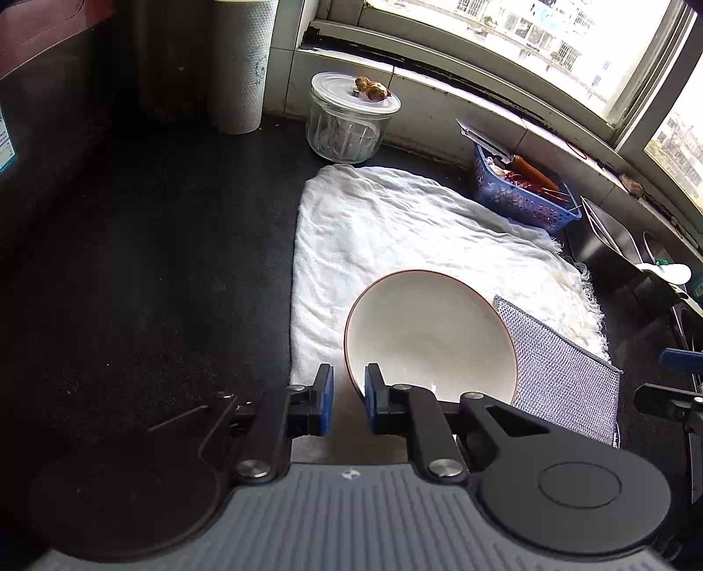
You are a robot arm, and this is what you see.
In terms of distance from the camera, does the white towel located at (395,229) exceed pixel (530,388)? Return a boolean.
true

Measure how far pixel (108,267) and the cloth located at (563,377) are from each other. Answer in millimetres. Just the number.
434

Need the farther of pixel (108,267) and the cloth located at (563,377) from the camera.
cloth located at (563,377)

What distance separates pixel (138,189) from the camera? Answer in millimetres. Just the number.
276

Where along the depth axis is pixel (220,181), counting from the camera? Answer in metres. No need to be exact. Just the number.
0.31

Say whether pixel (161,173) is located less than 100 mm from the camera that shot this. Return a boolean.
false

